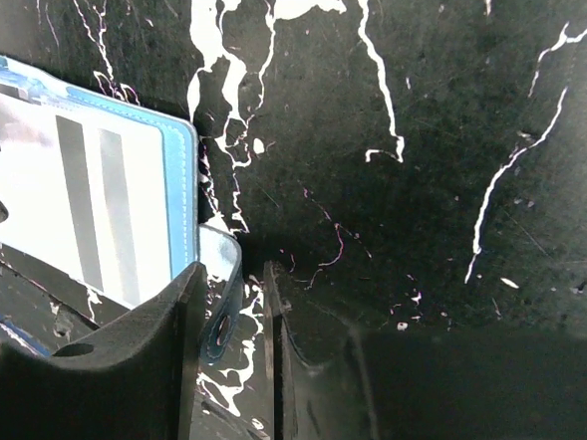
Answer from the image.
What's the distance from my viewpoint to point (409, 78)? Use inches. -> 4.2 in
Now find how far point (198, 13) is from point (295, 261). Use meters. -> 0.083 m
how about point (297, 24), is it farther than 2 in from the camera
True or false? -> True
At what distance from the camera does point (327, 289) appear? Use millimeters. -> 148 mm
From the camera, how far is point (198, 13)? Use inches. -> 4.8 in
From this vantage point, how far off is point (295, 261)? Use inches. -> 5.9 in
